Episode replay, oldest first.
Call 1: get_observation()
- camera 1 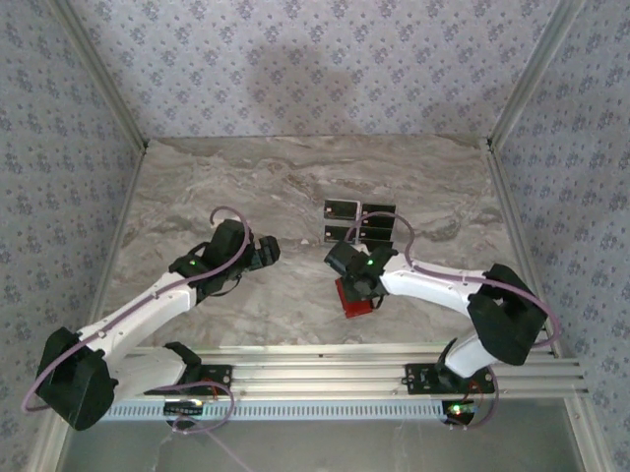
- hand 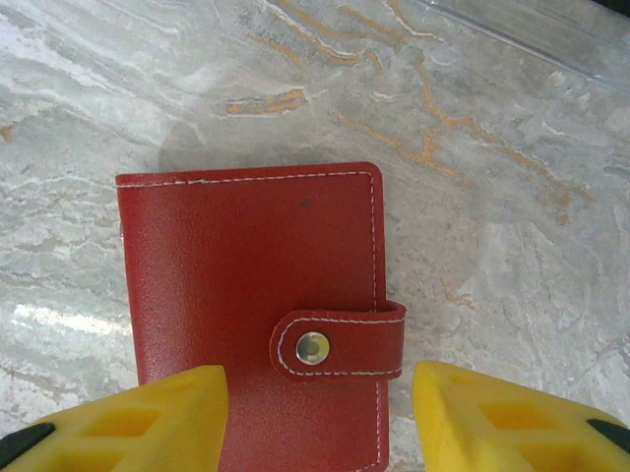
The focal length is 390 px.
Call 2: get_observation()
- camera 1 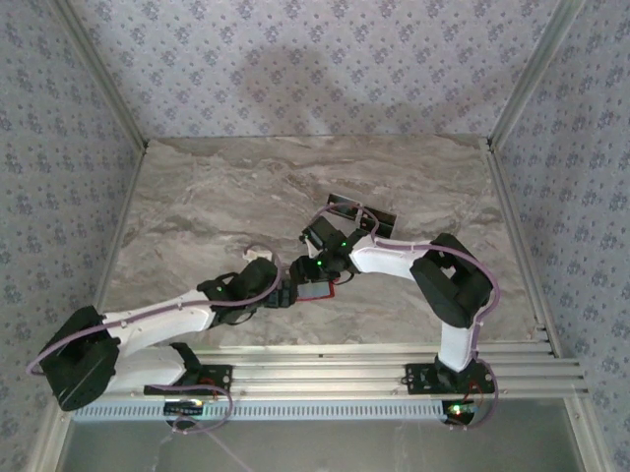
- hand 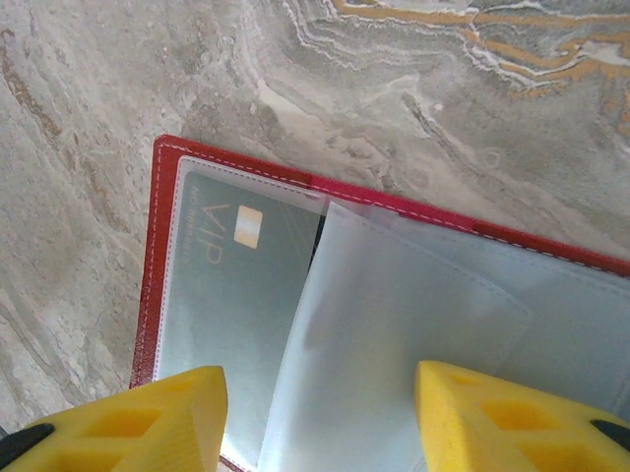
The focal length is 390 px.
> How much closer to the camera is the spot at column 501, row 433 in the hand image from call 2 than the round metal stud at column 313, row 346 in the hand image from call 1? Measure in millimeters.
50 mm
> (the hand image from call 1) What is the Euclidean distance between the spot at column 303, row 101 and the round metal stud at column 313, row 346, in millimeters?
Approximately 74 mm
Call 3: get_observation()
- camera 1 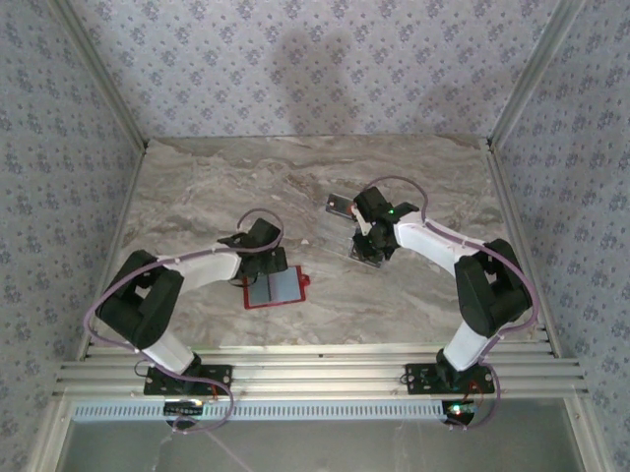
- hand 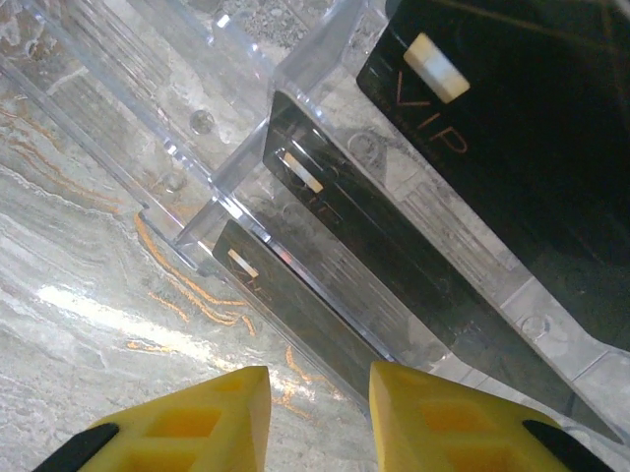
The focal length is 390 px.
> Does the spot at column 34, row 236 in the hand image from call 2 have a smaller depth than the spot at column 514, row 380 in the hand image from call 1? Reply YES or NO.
NO
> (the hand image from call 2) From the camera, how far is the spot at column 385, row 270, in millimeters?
Approximately 95 mm
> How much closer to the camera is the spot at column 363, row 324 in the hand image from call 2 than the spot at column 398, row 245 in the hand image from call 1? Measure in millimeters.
29 mm
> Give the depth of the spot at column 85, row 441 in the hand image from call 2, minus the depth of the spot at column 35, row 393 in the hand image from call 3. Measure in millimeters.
-88 mm
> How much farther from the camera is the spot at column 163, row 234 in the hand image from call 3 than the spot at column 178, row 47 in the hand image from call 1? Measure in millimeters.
25 mm
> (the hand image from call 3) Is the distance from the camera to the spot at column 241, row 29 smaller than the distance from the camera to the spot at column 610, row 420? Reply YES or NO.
YES
